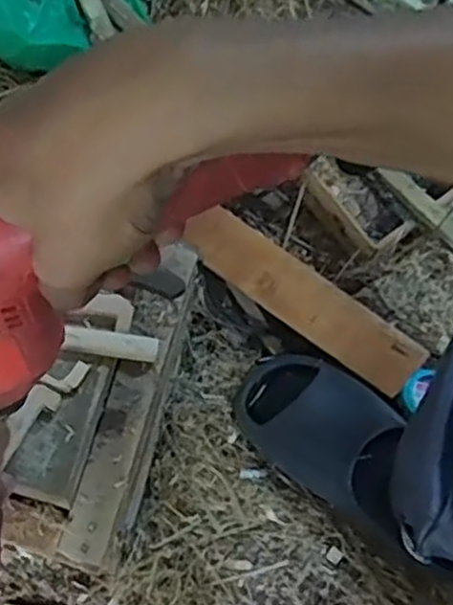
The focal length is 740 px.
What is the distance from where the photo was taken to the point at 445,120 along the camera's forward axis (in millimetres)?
209

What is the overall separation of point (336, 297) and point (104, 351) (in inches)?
11.72

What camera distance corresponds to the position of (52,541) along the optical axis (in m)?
0.49

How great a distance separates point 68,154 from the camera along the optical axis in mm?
212

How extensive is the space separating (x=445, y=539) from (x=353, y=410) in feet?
0.52

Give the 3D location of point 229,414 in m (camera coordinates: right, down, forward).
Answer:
(0.000, 0.108, 0.702)

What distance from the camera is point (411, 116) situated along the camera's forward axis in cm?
20.7

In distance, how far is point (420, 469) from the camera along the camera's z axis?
19.42 inches

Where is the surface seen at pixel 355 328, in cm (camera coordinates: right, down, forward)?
(11.6, 2.7, 71.9)

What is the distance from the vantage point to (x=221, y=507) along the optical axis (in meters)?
0.68

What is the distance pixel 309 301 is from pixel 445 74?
517mm

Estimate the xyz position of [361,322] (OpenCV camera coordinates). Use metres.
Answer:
(0.122, 0.021, 0.721)

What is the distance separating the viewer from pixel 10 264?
0.861 ft

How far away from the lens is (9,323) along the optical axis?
0.922 ft

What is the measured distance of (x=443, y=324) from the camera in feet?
2.54

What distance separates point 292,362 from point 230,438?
0.310 feet
